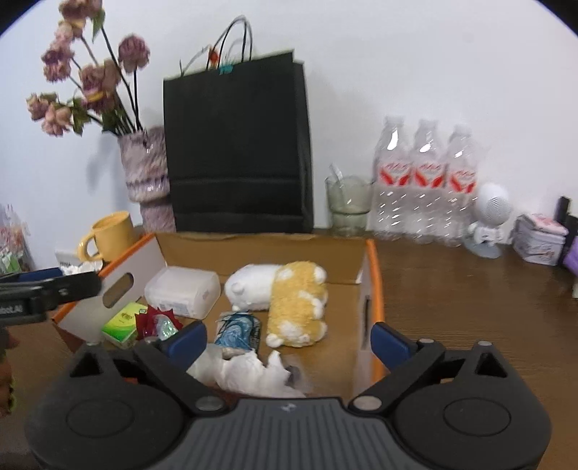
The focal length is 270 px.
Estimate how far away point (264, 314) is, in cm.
32.4
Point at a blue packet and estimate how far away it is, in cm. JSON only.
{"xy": [237, 331], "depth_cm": 26.6}
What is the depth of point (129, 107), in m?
0.455
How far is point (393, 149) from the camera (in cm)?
40.5
